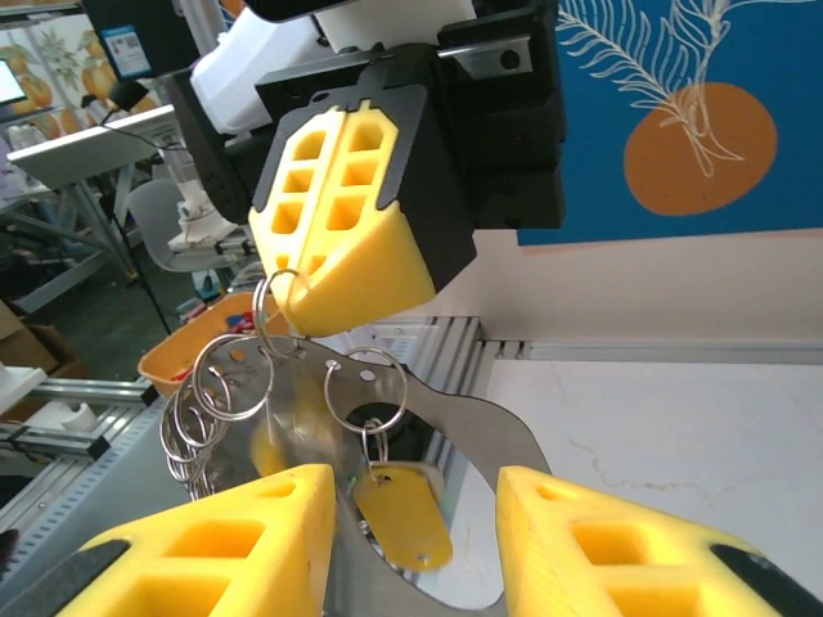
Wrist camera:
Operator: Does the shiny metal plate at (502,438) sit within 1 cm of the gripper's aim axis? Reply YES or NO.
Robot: NO
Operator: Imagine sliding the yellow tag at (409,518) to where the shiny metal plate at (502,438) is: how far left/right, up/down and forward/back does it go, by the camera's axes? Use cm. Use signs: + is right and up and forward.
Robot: 2.5, 2.5, -0.9
